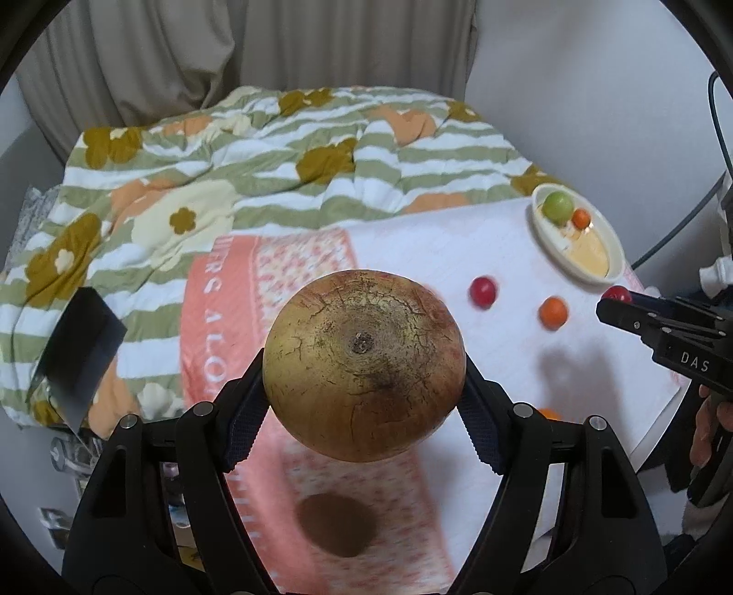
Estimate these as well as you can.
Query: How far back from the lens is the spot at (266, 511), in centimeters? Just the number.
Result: 16.6
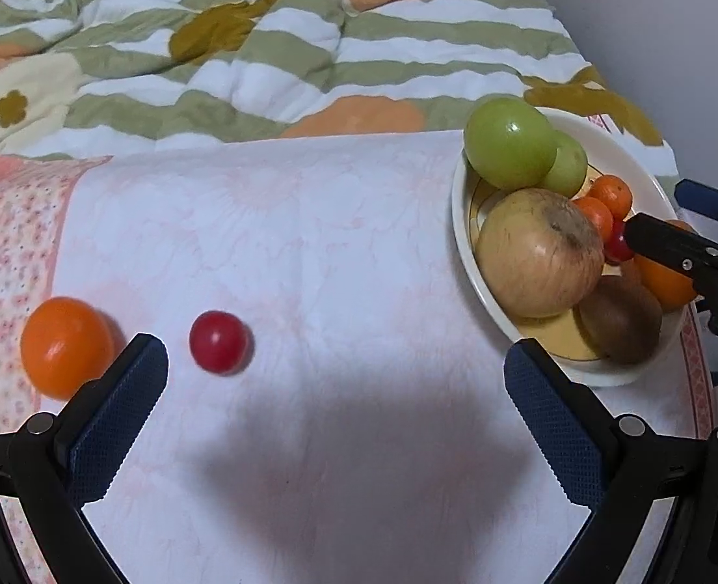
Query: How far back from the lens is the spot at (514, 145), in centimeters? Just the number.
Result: 19.4
